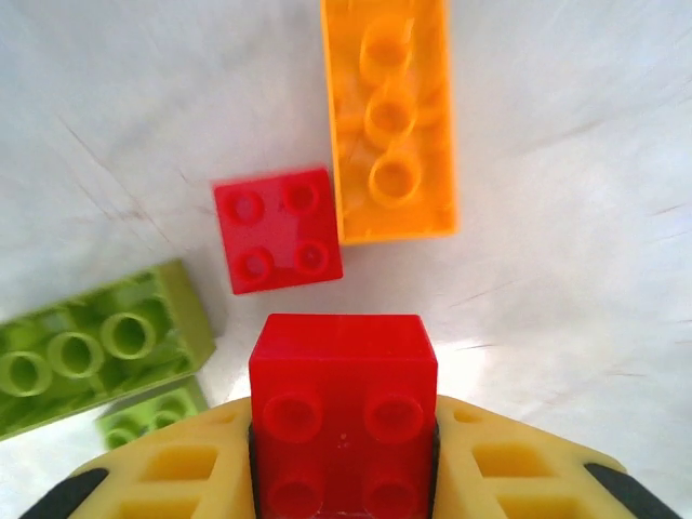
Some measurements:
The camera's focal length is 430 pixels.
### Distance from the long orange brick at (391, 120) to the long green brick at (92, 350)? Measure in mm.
Approx. 103 mm.

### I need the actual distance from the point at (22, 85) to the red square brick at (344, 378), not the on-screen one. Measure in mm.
Approx. 133 mm.

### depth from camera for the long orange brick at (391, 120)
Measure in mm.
Approx. 110 mm.

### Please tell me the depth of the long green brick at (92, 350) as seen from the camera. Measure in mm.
Approx. 117 mm.

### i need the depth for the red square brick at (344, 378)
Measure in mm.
Approx. 71 mm.

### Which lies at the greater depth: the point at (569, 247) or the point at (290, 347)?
The point at (569, 247).

